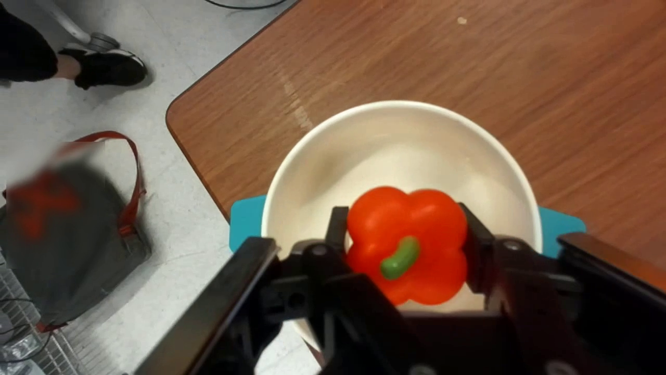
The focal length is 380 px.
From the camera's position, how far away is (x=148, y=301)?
40.54 inches

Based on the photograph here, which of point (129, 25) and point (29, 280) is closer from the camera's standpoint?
point (29, 280)

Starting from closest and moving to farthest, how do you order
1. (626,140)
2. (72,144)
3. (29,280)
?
(626,140) < (29,280) < (72,144)

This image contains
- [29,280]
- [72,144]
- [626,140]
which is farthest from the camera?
[72,144]

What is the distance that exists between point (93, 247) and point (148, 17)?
62.0cm

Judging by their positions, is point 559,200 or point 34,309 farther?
point 34,309

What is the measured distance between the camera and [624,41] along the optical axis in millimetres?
205

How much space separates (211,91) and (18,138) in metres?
1.185

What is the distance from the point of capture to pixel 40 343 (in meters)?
0.956

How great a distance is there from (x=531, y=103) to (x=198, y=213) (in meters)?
0.929

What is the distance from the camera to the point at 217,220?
1.001 meters

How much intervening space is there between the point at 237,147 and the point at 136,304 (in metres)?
0.984

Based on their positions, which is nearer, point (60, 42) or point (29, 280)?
point (29, 280)

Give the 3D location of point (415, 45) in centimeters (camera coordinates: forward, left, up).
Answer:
(22.3, -4.8, 8.4)

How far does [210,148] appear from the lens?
9.63 inches

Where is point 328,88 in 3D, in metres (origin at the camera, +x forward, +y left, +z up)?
(0.232, 0.003, 0.061)

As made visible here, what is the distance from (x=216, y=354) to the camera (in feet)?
0.259

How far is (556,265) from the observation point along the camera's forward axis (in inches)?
4.52

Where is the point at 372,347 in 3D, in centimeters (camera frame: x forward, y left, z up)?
(8.3, -0.8, -3.4)

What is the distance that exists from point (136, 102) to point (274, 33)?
3.124 feet

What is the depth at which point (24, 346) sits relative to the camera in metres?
0.950

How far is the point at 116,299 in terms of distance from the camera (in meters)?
1.044

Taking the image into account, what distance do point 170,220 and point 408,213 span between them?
3.274ft
